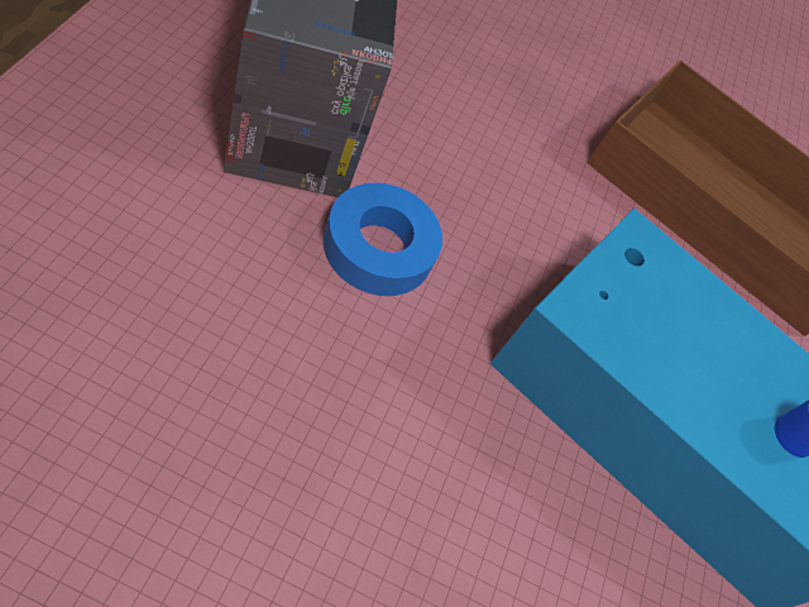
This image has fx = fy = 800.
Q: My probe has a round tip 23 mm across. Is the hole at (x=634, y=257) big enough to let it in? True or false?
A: false
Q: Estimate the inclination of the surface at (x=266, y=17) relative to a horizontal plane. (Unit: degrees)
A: 0°
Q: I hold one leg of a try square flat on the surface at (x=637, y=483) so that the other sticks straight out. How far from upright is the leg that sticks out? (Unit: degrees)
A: 90°
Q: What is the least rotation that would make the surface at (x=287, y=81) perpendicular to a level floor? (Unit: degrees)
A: 0°
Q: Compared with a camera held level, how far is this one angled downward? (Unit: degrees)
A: 54°
